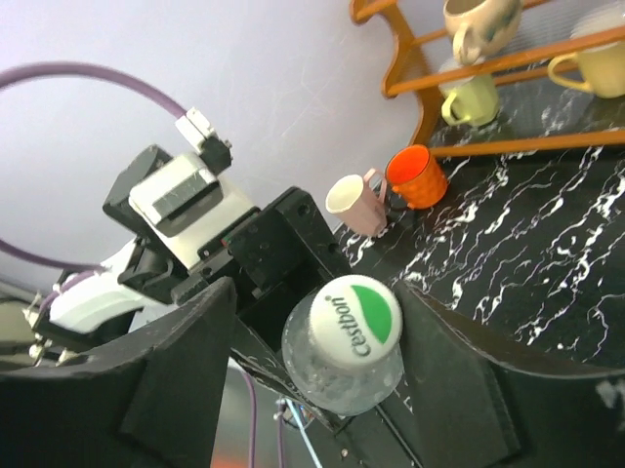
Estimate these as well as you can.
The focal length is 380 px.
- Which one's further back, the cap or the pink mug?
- The pink mug is the more distant one.
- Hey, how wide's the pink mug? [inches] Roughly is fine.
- Around 4 in across.
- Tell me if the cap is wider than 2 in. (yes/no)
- No.
